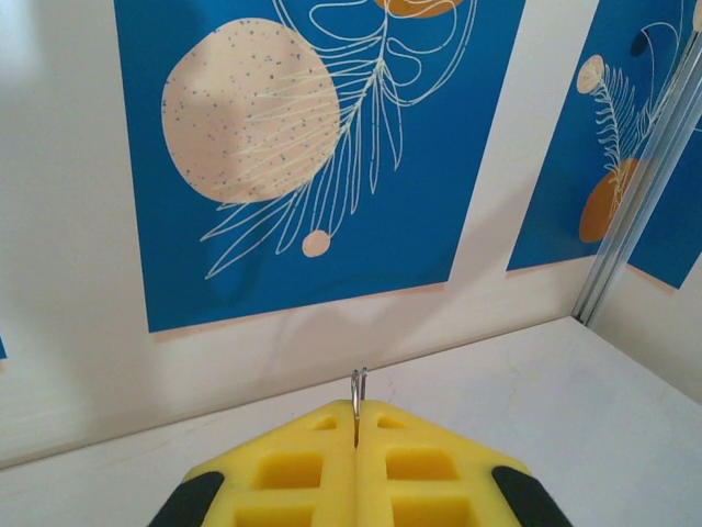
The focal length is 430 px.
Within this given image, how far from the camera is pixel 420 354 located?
2.343 ft

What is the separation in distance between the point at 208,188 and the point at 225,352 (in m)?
0.212

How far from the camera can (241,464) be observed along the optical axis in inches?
2.61

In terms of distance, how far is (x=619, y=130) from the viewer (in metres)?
0.678

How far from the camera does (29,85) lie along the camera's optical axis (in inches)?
12.53

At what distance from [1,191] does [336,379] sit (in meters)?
0.458

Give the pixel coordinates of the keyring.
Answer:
[358,384]

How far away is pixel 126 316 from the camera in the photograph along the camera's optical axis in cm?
44.3

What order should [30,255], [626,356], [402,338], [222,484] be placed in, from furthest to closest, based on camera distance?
[626,356], [402,338], [30,255], [222,484]

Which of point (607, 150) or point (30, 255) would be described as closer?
point (30, 255)

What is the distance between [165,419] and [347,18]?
0.497 metres

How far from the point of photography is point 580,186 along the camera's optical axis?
700 millimetres

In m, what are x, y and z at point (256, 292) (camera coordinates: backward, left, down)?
(-0.504, 0.111, 0.035)

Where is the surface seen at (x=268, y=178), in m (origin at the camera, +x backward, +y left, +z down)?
(-0.443, 0.086, -0.087)

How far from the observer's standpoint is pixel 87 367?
44.9cm

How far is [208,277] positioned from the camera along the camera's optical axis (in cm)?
46.6

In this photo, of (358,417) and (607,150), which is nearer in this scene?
(358,417)

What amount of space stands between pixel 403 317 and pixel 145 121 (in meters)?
0.432
